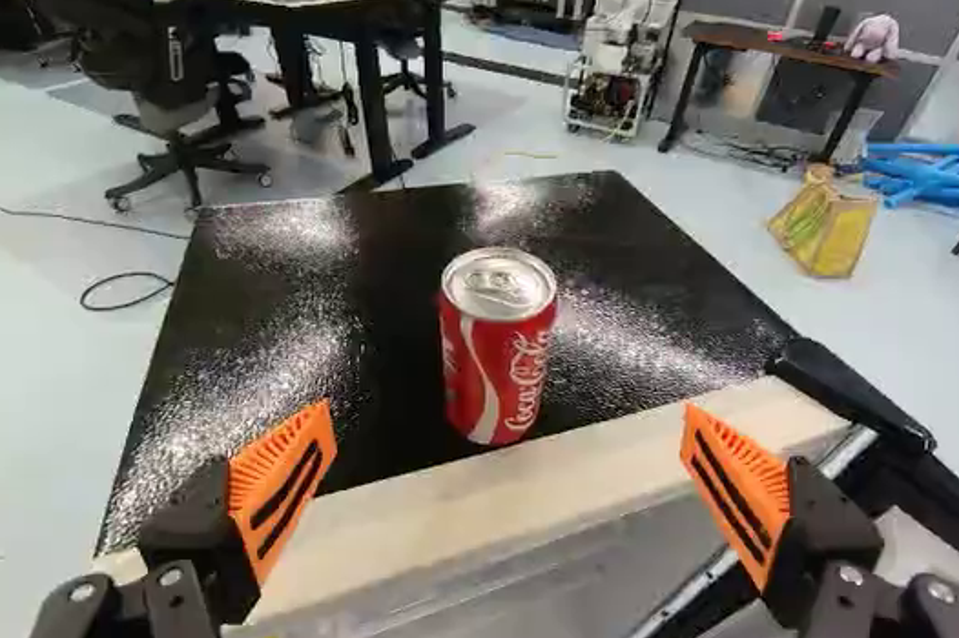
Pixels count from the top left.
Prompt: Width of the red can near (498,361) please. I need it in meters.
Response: 0.052 meters

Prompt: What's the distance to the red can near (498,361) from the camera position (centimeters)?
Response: 20.8 centimeters

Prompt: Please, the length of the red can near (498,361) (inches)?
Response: 4.5 inches

